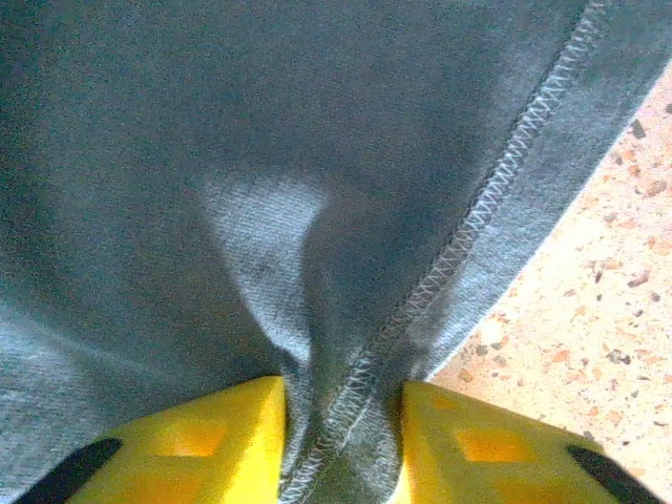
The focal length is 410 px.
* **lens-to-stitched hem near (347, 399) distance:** 8.5 centimeters
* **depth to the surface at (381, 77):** 8.1 centimeters
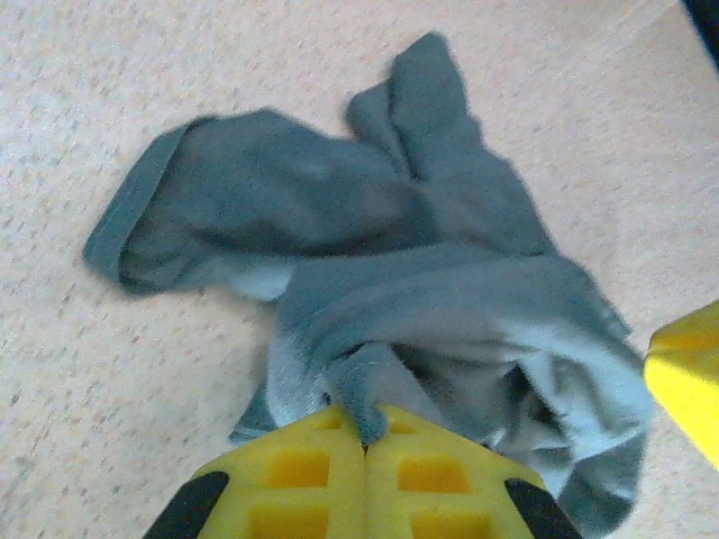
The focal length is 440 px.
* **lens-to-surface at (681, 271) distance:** 42.1 centimeters
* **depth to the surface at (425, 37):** 36.6 centimeters
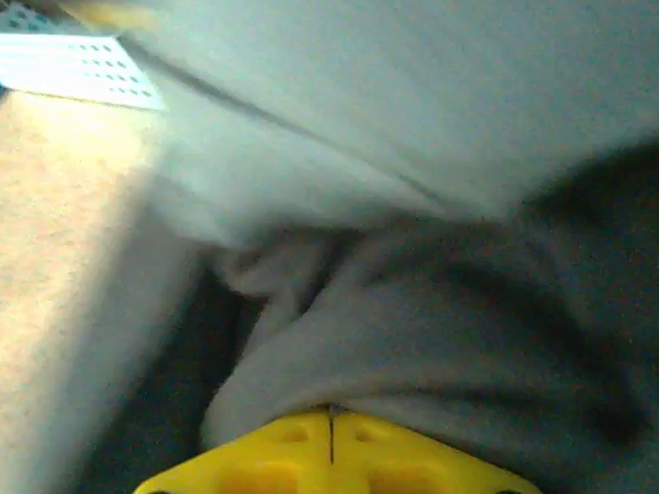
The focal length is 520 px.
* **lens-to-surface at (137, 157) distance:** 42.3 centimeters
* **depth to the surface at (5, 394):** 33.4 centimeters
